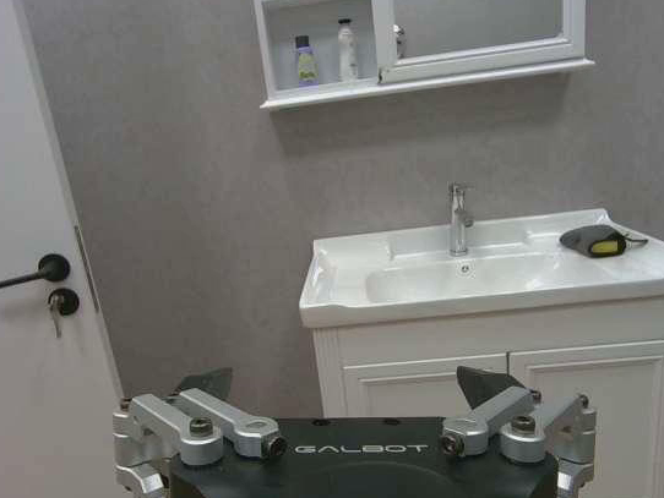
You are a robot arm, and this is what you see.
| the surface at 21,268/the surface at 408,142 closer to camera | the surface at 21,268 |
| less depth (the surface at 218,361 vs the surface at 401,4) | the surface at 401,4 |
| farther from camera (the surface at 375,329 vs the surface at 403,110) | the surface at 403,110 |
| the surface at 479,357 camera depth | 37 in |
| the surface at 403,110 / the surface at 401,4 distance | 10 in |
